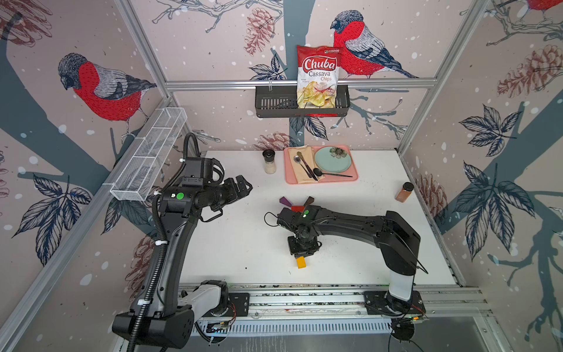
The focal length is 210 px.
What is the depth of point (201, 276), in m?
0.809
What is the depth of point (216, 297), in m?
0.621
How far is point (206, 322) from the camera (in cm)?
72.1
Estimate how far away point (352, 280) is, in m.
0.797
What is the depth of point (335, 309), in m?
0.740
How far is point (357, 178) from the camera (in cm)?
109.7
